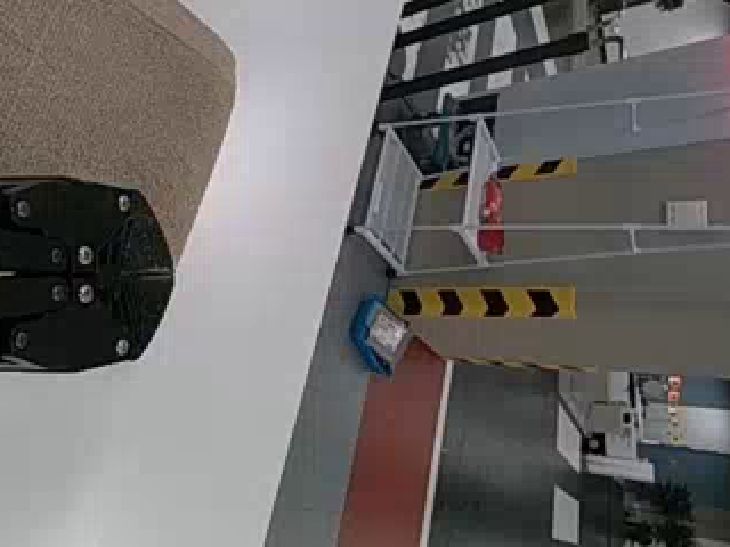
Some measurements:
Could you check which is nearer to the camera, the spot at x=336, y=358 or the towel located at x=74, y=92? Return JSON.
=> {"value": "towel located at x=74, y=92"}
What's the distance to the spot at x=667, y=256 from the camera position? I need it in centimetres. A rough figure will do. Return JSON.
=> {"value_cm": 181}
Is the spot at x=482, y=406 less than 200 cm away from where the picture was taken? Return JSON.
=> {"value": false}
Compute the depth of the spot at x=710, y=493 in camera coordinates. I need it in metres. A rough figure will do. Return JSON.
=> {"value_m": 10.52}
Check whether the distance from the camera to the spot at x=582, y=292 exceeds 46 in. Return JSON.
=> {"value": true}
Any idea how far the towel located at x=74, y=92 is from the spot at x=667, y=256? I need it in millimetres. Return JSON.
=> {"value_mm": 1982}
